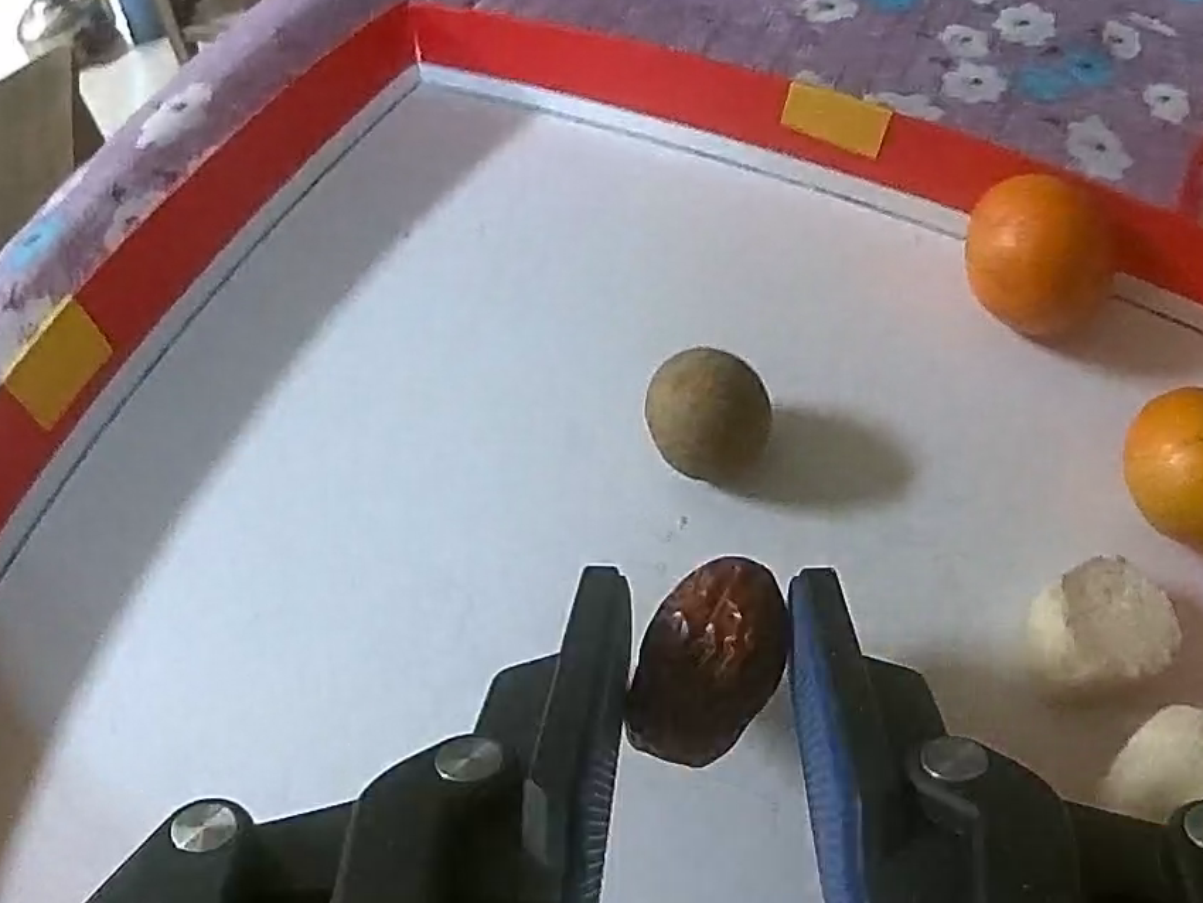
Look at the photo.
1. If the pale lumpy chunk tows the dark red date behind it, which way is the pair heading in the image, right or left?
right
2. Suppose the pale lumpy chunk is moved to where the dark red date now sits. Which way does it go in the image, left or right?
left
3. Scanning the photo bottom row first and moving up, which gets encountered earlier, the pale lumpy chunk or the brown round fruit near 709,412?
the pale lumpy chunk
